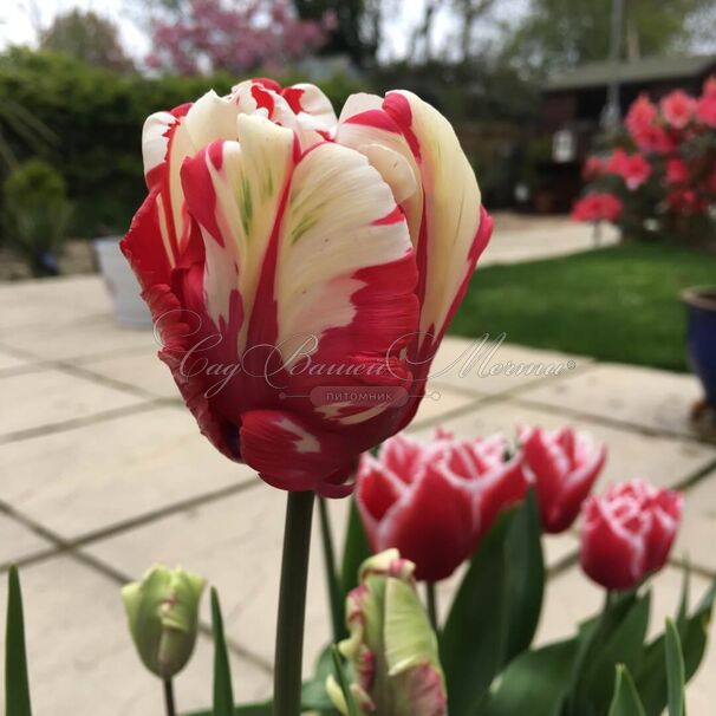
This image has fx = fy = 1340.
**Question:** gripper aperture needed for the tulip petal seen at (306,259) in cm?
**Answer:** around 4.7 centimeters

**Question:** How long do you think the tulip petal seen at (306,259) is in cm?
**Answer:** around 7.0 centimeters

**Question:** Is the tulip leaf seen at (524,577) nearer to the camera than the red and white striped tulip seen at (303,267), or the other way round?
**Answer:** the red and white striped tulip

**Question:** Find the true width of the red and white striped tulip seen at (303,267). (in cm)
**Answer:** around 7.6 centimeters

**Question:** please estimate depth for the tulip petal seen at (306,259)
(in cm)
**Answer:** around 29.4 centimeters

